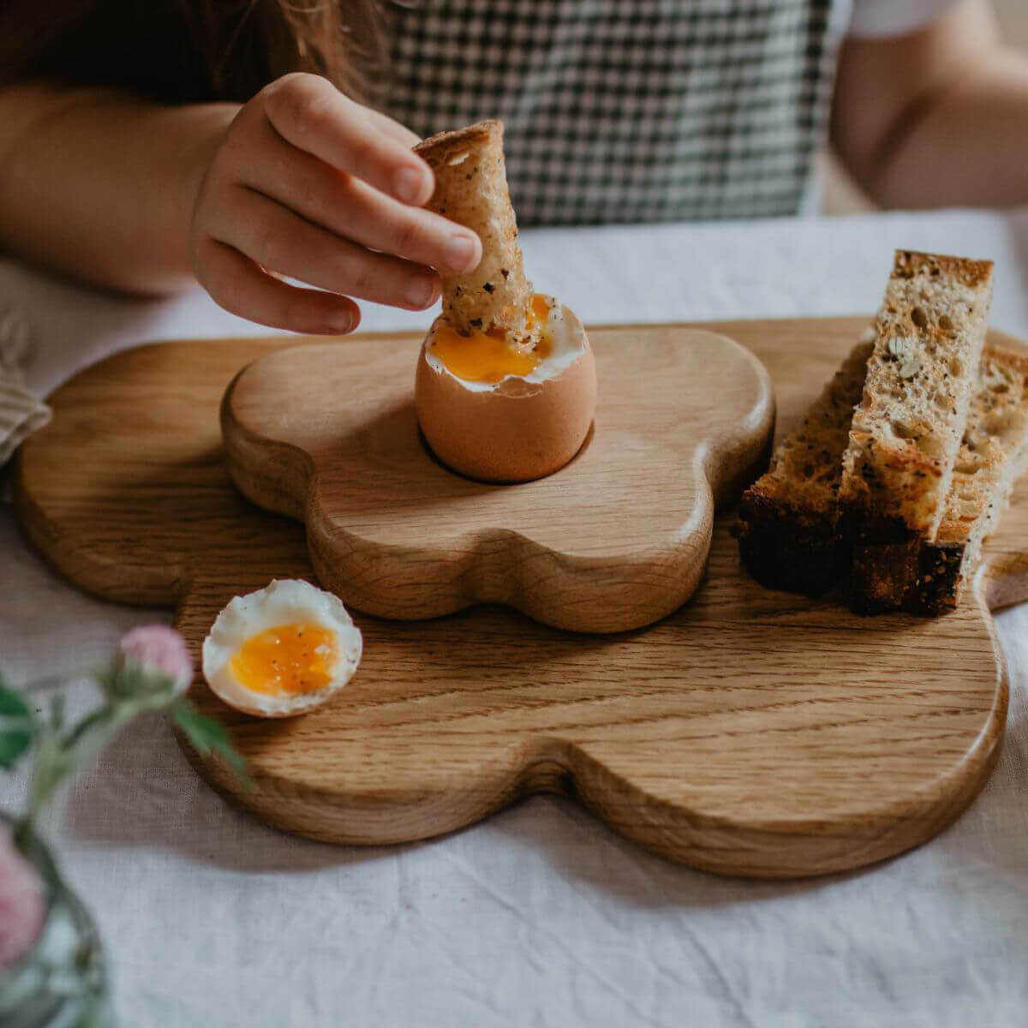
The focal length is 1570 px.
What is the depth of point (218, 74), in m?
0.496
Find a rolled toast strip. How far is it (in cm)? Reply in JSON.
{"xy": [488, 220], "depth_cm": 37.8}
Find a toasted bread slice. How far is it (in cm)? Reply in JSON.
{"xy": [915, 399], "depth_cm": 39.4}
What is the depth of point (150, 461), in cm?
44.1
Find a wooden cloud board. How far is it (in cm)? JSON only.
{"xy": [518, 685], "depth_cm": 37.2}
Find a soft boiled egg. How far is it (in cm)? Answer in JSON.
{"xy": [507, 394], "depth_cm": 37.9}
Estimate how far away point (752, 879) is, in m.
0.347
